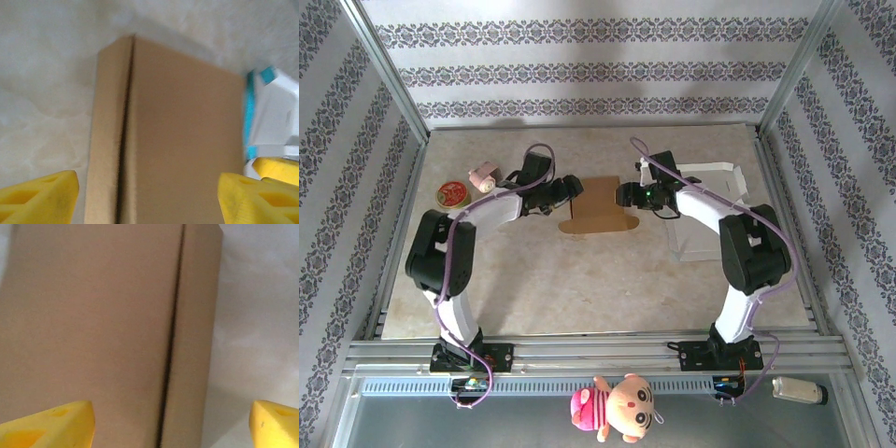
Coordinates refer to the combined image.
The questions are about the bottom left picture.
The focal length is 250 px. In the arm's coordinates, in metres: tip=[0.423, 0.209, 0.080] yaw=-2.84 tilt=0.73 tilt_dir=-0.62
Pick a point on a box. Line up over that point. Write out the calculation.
Box: at (95, 324)
Where the gripper would land: (225, 386)
Gap right in the picture ~ -0.051 m
Gap up in the picture ~ 0.038 m
Picture right, in the arm's axes = (cos(yaw), sin(yaw)) = (cos(-2.84), sin(-2.84)) = (-0.955, -0.297)
Picture up, in the arm's axes = (-sin(yaw), cos(yaw)) = (0.297, -0.955)
Move = gap right * picture right + gap up * picture up = -0.051 * (-0.955, -0.297) + 0.038 * (0.297, -0.955) = (0.060, -0.021) m
Target = tip + move = (0.423, 0.209) + (0.060, -0.021) = (0.483, 0.188) m
Distance to move = sqrt(0.060**2 + (-0.021)**2) = 0.064 m
Already lined up (within 0.02 m)? 0.064 >= 0.02, so no
